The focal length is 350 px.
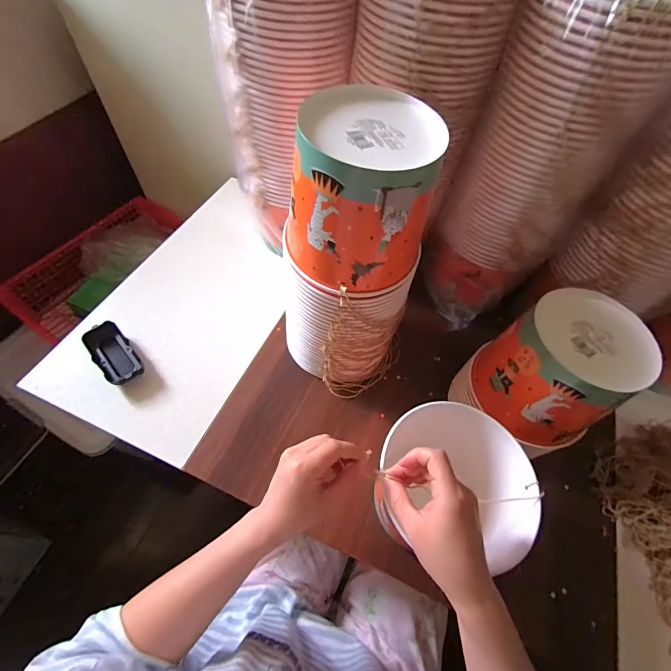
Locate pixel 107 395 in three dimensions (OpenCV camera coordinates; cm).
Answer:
(-33.1, 8.7, 51.3)

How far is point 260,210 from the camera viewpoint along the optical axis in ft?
1.945

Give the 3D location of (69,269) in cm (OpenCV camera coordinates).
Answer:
(-74.6, -18.5, 99.2)

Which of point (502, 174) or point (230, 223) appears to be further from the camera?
point (230, 223)

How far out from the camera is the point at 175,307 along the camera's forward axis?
2.168 ft

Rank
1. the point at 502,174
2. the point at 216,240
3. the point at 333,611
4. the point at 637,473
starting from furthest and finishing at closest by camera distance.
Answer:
1. the point at 216,240
2. the point at 333,611
3. the point at 637,473
4. the point at 502,174

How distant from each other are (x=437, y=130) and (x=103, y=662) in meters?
0.527

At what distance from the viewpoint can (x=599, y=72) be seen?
323 millimetres

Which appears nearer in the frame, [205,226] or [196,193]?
[205,226]

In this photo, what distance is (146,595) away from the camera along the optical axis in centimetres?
34.5

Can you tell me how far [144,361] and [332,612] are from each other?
498 mm

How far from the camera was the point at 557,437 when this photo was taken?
16.75 inches

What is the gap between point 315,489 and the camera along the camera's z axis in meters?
0.322

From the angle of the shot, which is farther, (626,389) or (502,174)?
(502,174)

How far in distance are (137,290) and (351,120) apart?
503 millimetres

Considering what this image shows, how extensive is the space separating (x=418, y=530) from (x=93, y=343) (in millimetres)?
527

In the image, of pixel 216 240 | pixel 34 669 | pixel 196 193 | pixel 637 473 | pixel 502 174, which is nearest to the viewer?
pixel 34 669

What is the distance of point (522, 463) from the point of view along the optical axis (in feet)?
1.263

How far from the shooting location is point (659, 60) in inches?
11.97

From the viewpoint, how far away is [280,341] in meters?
0.594

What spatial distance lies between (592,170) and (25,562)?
143.7 centimetres

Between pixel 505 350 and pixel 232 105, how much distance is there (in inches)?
18.49

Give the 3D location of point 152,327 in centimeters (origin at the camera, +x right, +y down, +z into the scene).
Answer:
(-31.5, -1.3, 61.0)
